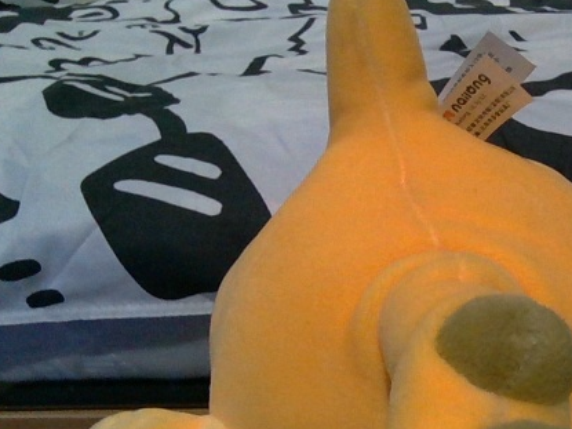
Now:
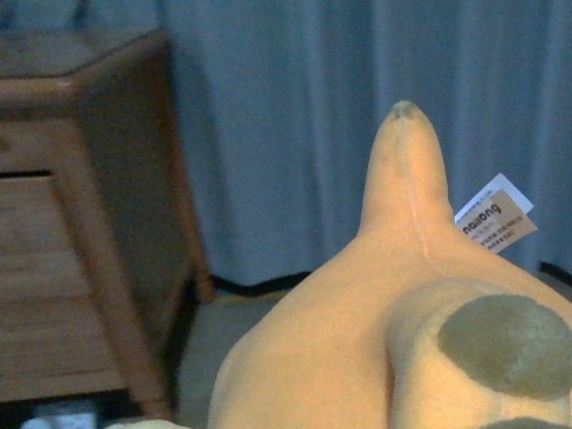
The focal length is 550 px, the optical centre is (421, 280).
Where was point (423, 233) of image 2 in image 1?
moved
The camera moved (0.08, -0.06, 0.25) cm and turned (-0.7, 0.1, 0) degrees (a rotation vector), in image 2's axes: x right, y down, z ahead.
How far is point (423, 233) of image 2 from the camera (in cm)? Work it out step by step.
Same point in image 1: it moved, so can't triangulate
Depth ≈ 18.0 cm
